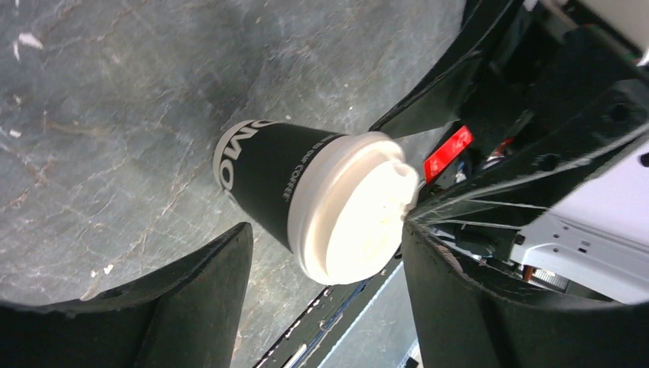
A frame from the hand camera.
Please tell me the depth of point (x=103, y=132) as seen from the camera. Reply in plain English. It's about 176 mm away.
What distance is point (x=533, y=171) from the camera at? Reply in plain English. 163 mm from the camera.
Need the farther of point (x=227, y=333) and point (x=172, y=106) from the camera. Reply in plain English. Point (x=172, y=106), by depth.
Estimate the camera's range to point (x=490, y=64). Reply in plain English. Somewhere near 208 mm.
